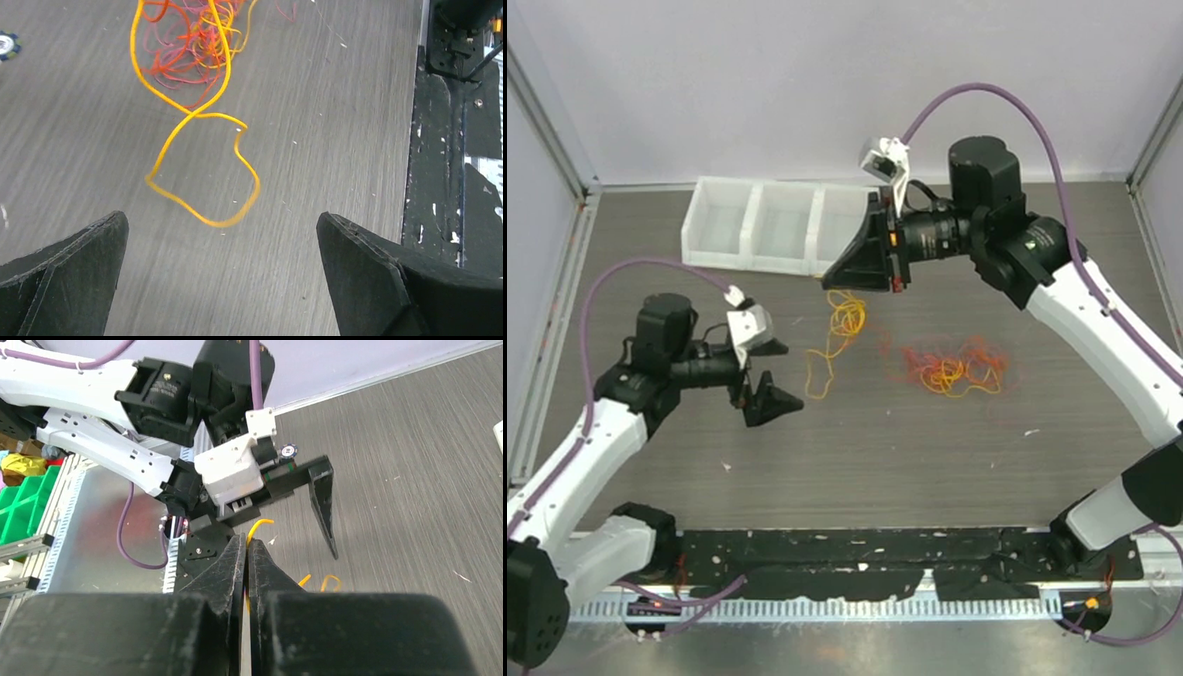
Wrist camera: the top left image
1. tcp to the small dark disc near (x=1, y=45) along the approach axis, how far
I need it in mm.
About 264 mm.
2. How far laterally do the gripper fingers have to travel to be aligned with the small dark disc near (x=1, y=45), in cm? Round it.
Left: 26 cm.
